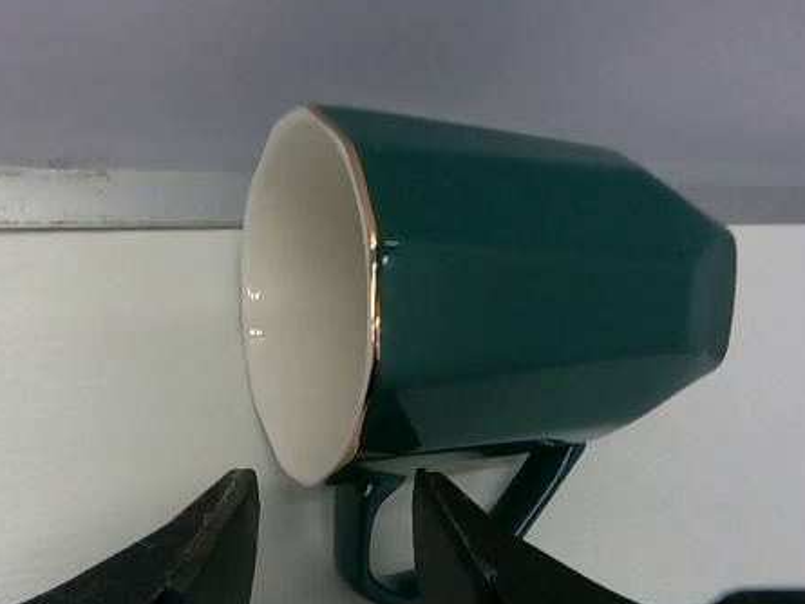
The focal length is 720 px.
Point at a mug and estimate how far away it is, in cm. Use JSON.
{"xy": [465, 290], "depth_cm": 13.7}
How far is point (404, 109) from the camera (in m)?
0.229
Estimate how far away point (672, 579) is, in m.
0.220
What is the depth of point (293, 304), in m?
0.204
